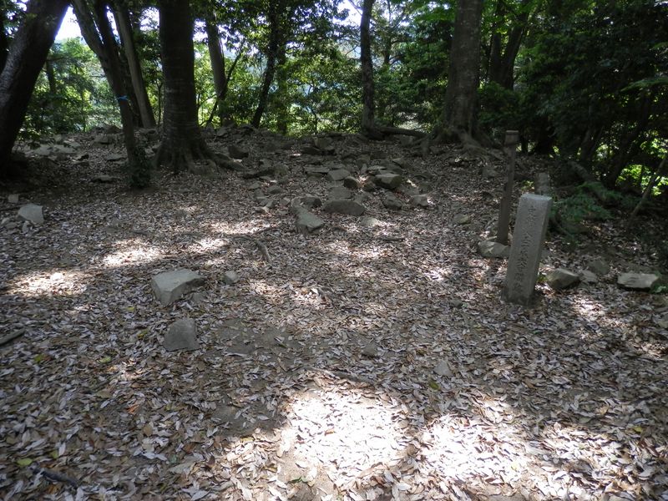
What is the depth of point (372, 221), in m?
5.305
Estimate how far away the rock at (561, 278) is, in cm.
397.0
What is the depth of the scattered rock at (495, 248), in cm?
491.4
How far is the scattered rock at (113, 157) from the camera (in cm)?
882.0
